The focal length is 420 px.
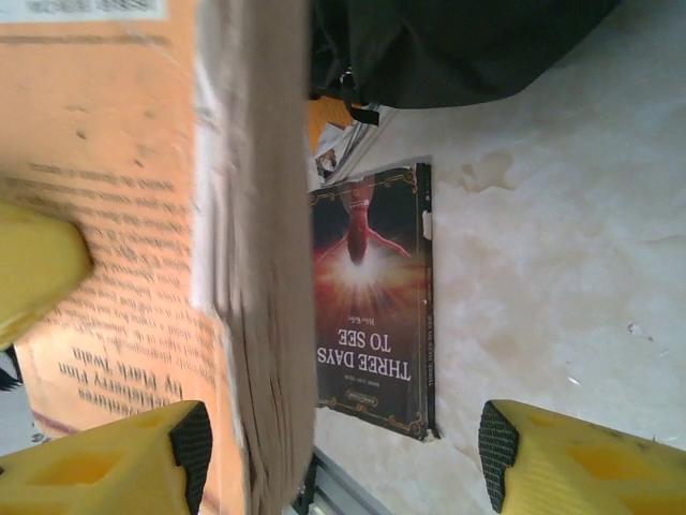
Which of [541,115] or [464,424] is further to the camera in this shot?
[464,424]

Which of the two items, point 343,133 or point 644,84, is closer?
point 644,84

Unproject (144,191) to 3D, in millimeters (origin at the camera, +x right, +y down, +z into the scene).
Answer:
(-49, -18, 104)

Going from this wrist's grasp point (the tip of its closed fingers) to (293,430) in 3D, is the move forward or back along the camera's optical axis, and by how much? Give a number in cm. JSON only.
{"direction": "forward", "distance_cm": 2.6}

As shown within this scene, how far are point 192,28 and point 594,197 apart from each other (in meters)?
0.220

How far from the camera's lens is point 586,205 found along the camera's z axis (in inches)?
9.05

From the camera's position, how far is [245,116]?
87 mm

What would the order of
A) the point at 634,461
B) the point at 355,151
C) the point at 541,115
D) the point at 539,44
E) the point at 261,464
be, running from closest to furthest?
the point at 634,461, the point at 261,464, the point at 539,44, the point at 541,115, the point at 355,151

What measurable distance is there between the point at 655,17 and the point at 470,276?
16.9 centimetres

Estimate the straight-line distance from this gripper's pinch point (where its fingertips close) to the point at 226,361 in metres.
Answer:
0.031

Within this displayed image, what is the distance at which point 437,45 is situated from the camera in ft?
0.661

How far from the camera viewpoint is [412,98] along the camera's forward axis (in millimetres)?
259

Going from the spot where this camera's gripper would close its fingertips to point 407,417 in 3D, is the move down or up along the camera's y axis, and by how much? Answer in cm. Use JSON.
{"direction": "down", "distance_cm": 8.4}

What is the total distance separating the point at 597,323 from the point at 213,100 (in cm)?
22.4

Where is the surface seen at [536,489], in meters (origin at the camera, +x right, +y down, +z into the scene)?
(0.031, 0.037, 0.068)

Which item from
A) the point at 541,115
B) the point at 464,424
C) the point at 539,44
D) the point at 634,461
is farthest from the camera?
the point at 464,424

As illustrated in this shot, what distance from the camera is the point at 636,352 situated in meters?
0.210

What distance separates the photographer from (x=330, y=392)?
1.301 ft

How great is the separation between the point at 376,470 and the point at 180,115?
0.349 m

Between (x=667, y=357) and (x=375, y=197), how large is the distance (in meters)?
0.224

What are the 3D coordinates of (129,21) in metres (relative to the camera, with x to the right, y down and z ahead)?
(-0.047, -0.052, 0.091)

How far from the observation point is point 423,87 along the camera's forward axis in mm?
237

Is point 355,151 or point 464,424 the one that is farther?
point 355,151

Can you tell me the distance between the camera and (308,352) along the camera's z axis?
122 millimetres

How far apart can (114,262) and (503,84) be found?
20.4 centimetres

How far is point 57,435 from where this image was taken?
0.154 meters

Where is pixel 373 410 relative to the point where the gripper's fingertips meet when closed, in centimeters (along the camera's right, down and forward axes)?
(2.5, 8.9, 25.9)
